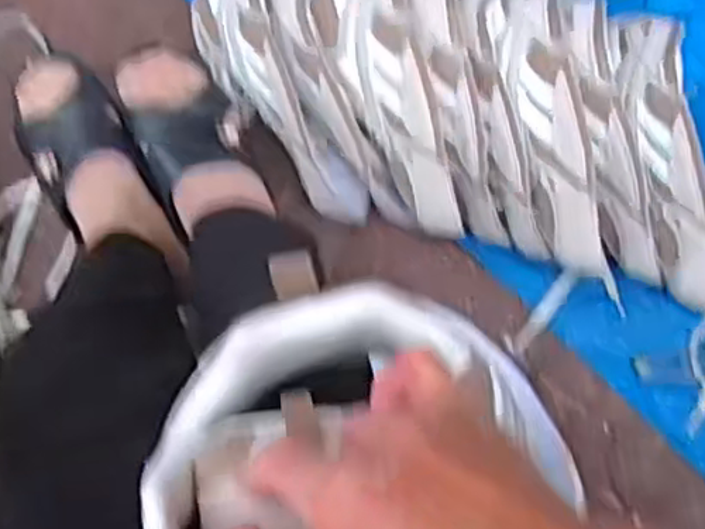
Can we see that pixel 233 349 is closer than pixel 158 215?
Yes

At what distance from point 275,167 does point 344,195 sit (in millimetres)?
65

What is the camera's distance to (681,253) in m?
0.73

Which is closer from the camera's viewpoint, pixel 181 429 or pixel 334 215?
pixel 181 429

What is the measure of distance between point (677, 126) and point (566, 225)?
0.11 m

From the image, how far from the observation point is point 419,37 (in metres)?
0.68

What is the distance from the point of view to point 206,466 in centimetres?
33.8

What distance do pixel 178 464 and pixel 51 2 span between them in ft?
2.24

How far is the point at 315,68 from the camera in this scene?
0.72 meters

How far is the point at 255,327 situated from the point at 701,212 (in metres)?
0.47

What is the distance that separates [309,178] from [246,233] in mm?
72

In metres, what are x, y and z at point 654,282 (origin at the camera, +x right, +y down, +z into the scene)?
(0.252, 0.015, 0.750)

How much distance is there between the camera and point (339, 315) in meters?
0.35

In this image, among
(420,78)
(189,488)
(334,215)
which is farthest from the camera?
(334,215)

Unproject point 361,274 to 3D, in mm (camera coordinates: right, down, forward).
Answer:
(8, 9, 794)

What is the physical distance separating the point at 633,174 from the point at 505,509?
1.665 feet

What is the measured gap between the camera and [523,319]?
762mm

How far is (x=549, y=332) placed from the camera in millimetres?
757

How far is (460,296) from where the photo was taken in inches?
30.93

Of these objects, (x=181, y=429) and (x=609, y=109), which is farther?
(x=609, y=109)

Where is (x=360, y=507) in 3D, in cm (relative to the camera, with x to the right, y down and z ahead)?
(0.2, 6.8, 25.7)

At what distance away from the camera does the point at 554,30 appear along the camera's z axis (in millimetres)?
693

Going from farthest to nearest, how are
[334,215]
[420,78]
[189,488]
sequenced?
1. [334,215]
2. [420,78]
3. [189,488]
